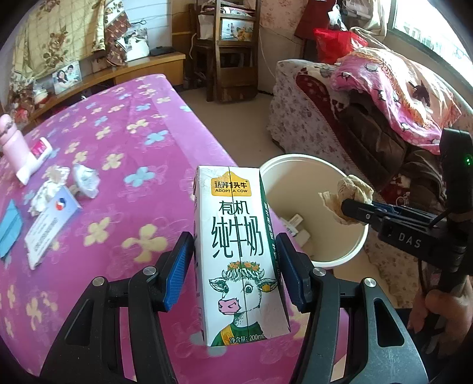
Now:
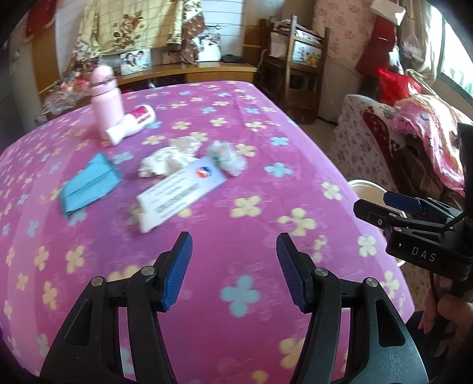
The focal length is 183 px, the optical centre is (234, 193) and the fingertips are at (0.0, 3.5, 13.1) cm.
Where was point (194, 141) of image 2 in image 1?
[62, 170]
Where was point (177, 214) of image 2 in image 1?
[49, 249]
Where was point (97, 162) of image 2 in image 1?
[10, 208]
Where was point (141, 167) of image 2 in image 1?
[29, 208]
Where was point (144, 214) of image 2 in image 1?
[29, 254]
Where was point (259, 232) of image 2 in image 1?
[104, 261]
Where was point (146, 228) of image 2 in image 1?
[31, 266]
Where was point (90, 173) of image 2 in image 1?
[7, 220]
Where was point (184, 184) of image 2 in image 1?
[47, 221]
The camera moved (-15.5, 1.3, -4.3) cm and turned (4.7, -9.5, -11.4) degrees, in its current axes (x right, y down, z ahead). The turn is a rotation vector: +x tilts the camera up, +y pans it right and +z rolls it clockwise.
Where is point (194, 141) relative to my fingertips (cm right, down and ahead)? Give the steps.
Same point in image 1: (62, 170)
Lens distortion: too large to triangulate
Estimated depth ~ 27.0 cm
Right of the camera ~ -6.2 cm
Down from the camera ~ -7.9 cm
Offset = (right, down, depth) - fingertips = (-6.2, -7.9, 27.0) - (0.0, 3.5, 13.1) = (-6.2, -11.4, 13.9) cm
Would the fingertips close on that exact spot? no
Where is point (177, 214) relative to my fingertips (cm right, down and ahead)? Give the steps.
Same point in image 1: (49, 249)
Lens distortion: too large to triangulate
Estimated depth ~ 21.5 cm
Right of the camera ~ -7.0 cm
Down from the camera ~ 2.6 cm
Offset = (right, down, depth) - fingertips = (-7.0, 2.6, 21.5) - (0.0, 3.5, 13.1) = (-7.0, -0.9, 8.4) cm
Would the fingertips close on that exact spot? no
